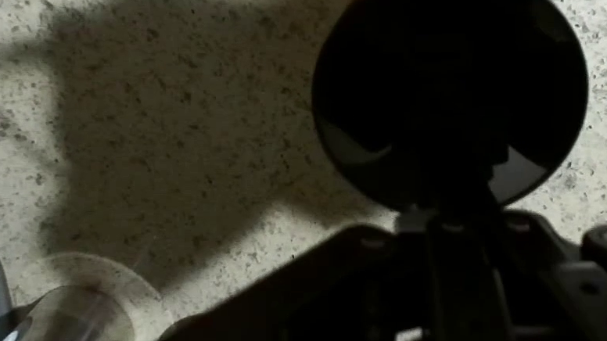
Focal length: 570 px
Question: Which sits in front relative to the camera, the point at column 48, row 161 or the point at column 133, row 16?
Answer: the point at column 133, row 16

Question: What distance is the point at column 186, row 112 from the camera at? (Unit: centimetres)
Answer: 41.5 cm

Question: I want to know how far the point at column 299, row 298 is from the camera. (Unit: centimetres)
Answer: 10.3 cm

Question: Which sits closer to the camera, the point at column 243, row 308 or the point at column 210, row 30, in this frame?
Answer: the point at column 243, row 308

